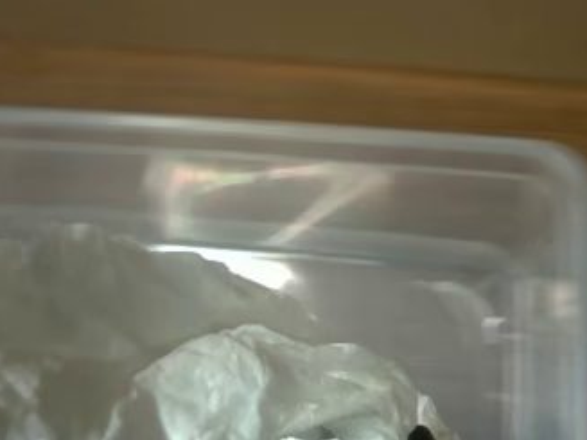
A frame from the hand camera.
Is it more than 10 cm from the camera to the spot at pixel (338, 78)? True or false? True
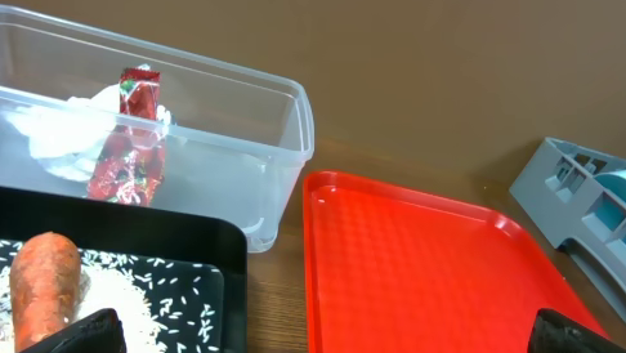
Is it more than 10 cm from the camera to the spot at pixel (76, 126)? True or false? True
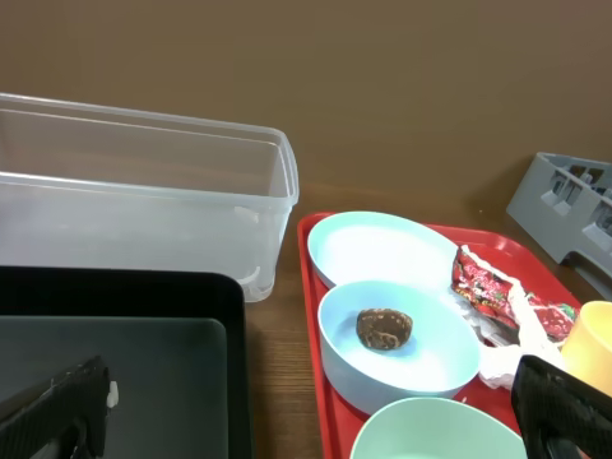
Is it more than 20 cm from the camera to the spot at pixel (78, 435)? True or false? False
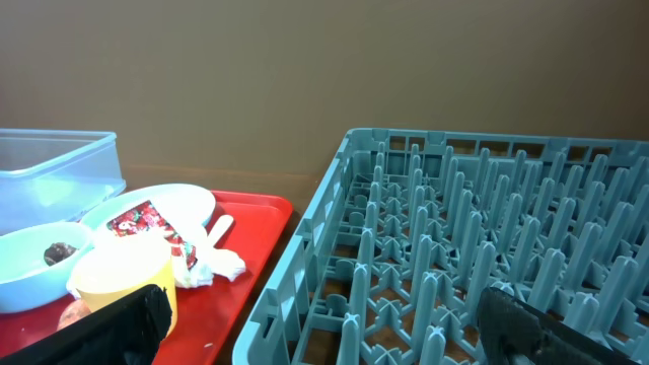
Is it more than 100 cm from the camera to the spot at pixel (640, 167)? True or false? False
